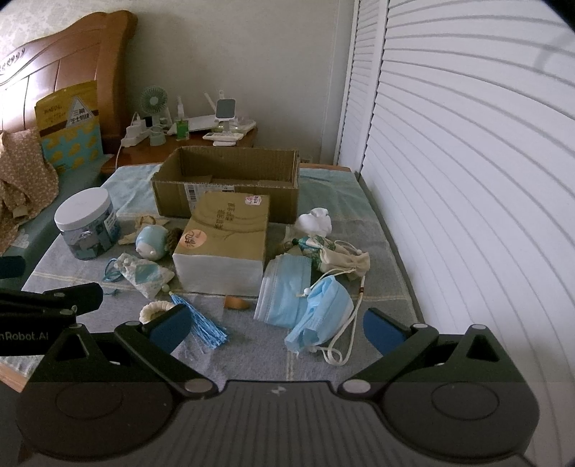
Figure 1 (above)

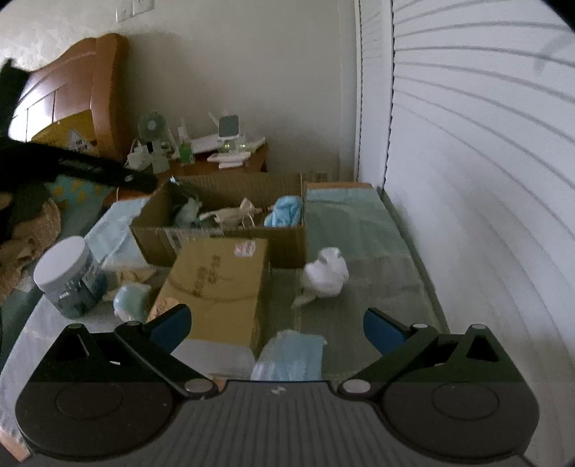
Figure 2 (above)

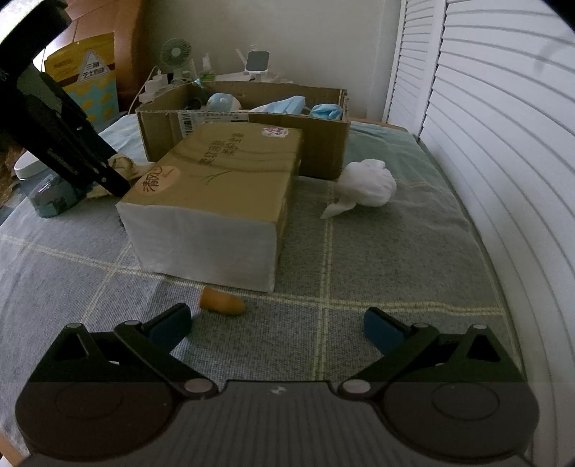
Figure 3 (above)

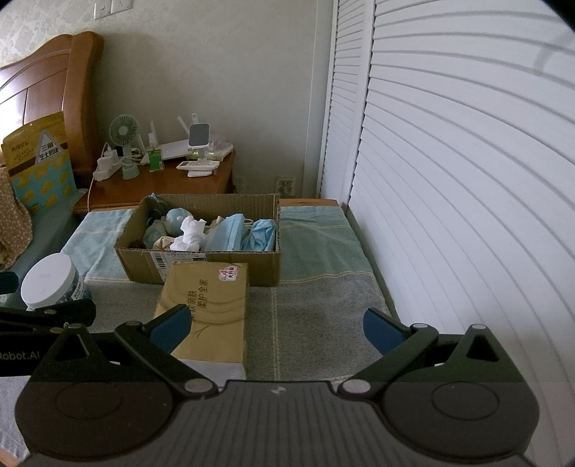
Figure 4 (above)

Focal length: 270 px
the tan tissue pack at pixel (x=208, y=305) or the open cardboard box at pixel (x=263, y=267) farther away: the open cardboard box
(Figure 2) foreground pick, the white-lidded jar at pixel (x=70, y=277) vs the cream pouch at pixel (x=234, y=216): the white-lidded jar
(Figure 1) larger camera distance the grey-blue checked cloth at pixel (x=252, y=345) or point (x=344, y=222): point (x=344, y=222)
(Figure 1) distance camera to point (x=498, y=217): 18 cm
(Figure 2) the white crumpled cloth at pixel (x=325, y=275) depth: 26 cm
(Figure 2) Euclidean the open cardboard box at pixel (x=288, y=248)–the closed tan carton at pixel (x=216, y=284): 10 cm
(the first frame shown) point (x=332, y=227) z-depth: 40 cm
